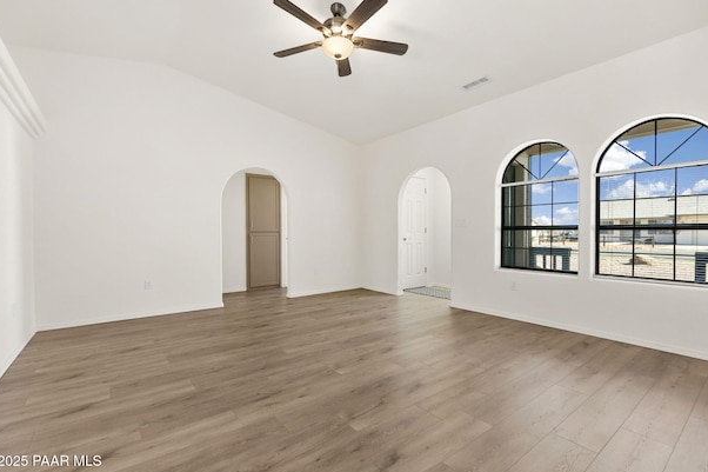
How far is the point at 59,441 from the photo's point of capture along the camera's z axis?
1.99 metres

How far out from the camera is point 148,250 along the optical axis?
188 inches

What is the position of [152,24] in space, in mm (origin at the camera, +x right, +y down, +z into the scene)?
(-2255, -2371, 3884)

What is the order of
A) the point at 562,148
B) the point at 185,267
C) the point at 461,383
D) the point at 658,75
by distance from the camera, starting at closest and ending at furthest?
the point at 461,383 → the point at 658,75 → the point at 562,148 → the point at 185,267

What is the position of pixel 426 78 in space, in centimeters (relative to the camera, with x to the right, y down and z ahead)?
(91, -197, 426)

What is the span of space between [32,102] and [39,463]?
3322 millimetres

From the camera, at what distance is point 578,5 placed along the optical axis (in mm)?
2870

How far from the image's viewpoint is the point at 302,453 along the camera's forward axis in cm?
186

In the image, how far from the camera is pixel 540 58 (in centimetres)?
362

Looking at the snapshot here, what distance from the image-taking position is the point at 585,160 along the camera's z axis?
380 centimetres

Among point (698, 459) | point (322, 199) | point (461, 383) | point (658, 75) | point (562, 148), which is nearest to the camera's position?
point (698, 459)

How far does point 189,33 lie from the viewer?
4.03 metres

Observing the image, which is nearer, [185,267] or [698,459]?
[698,459]

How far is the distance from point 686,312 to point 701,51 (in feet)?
7.82

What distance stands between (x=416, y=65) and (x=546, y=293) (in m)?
3.16

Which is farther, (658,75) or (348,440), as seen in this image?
(658,75)

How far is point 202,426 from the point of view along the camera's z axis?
6.95 feet

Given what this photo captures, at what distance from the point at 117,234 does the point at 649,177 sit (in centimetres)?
629

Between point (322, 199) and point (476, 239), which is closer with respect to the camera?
point (476, 239)

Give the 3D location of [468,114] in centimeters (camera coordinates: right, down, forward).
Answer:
(165, -174, 491)

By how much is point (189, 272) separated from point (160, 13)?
324 cm

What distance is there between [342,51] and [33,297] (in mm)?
4442

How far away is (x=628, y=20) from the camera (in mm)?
2974
